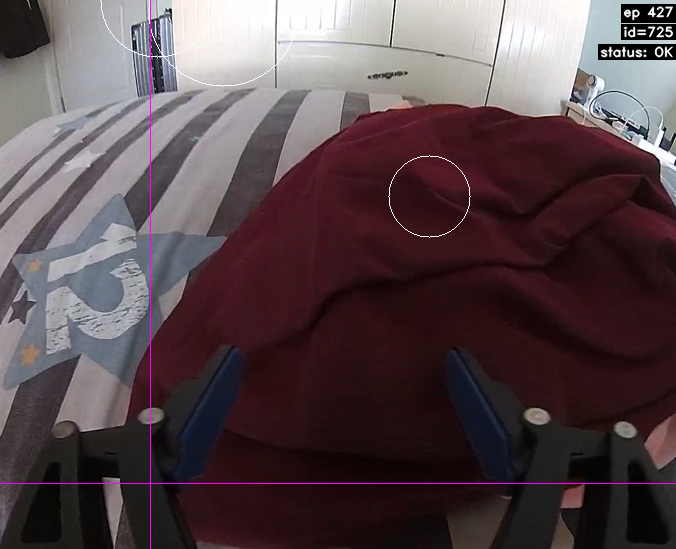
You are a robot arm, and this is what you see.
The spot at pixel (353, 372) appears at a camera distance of 11.1 centimetres.
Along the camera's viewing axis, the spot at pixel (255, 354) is 11.8 centimetres out.
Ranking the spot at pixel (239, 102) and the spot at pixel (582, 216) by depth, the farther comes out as the spot at pixel (239, 102).
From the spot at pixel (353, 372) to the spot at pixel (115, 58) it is 218.0 centimetres.
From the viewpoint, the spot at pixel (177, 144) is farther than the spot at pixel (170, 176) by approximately 4.8 centimetres.
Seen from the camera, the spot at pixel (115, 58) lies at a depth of 130.4 centimetres.
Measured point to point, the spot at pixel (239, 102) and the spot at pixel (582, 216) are 47.1 centimetres apart.
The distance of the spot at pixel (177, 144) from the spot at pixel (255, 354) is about 30.7 centimetres.
